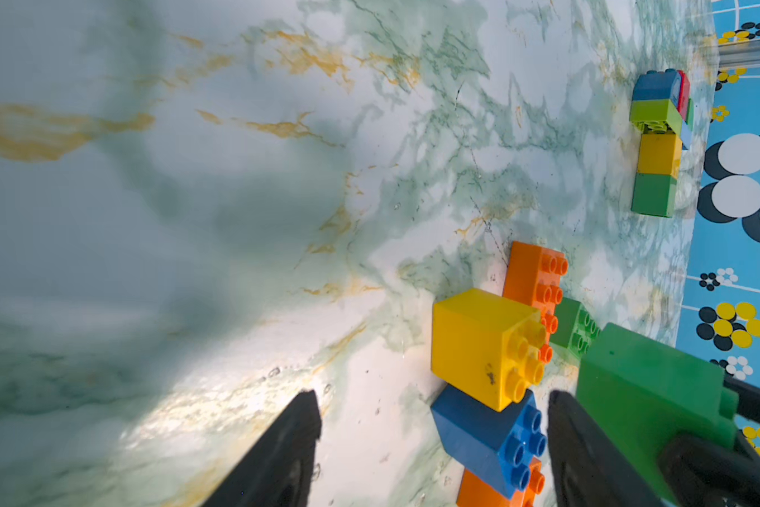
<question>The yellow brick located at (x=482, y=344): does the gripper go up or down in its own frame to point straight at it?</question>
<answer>down</answer>
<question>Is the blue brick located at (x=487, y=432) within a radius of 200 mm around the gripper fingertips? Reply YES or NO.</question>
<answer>YES</answer>
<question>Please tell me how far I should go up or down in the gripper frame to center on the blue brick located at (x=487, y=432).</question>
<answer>71 mm down</answer>
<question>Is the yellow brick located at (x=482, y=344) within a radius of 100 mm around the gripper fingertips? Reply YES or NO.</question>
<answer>YES</answer>
